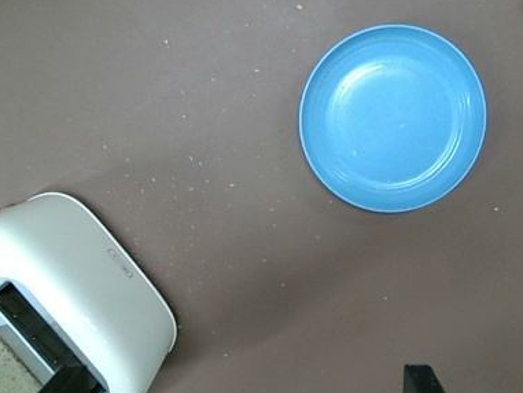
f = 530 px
(1) The blue plate and the toaster: which of them is farther from the lens?
Solution: the blue plate
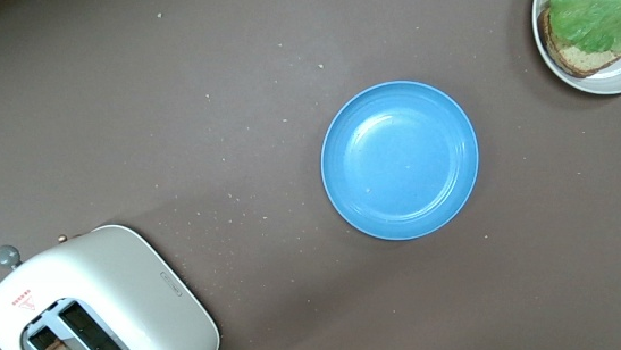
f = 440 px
(2) The green lettuce leaf and the toaster: which of them is farther from the lens?
Solution: the green lettuce leaf
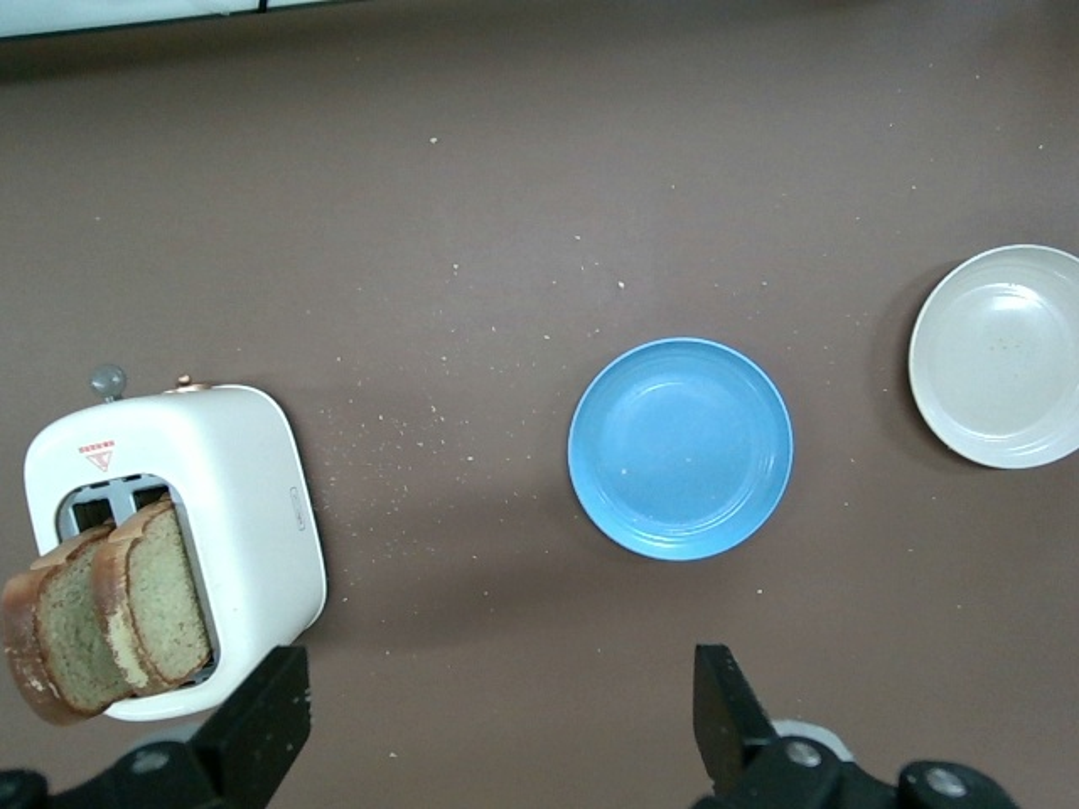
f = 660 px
(3) The toaster and the slice at (61, 664): which of them is farther from the lens?
Solution: the toaster
